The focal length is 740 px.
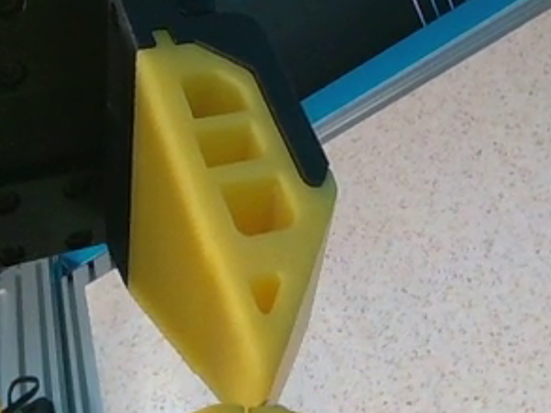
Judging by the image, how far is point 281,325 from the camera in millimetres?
107

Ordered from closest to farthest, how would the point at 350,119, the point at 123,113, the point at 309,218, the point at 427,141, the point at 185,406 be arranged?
the point at 309,218 < the point at 123,113 < the point at 185,406 < the point at 427,141 < the point at 350,119

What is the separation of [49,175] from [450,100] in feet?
2.094

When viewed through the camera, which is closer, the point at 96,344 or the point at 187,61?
the point at 187,61

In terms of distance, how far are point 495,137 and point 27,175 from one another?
0.597 m

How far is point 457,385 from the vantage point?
1.828 feet

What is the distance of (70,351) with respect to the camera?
0.755 metres

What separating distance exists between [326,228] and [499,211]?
0.550m

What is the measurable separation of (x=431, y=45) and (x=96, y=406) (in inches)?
20.62

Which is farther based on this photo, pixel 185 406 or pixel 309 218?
pixel 185 406

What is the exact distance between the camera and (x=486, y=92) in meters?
0.728

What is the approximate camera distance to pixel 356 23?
821 millimetres

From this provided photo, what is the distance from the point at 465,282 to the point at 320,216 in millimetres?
516

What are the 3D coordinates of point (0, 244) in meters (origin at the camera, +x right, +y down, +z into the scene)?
(-0.060, 0.008, 0.158)

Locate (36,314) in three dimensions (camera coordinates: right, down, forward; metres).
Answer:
(-0.267, 0.121, 0.817)

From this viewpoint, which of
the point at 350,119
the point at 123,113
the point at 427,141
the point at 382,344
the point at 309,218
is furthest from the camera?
the point at 350,119

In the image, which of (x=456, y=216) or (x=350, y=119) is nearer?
(x=456, y=216)

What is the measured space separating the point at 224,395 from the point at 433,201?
1.897 ft

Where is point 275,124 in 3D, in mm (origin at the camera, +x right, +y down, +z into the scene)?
(0, -14, 126)

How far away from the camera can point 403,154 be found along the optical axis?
0.726 meters

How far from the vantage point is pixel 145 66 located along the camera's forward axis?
12.4 cm

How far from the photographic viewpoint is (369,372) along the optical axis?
1.955 ft

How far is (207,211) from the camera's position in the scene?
113mm
